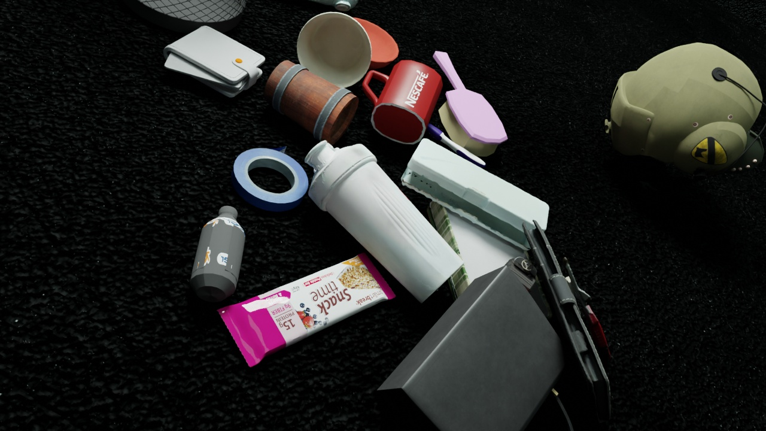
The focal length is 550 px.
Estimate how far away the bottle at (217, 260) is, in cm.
57.9
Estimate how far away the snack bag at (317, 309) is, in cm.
60.1
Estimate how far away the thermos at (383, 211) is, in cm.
67.5
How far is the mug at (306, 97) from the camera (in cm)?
78.5
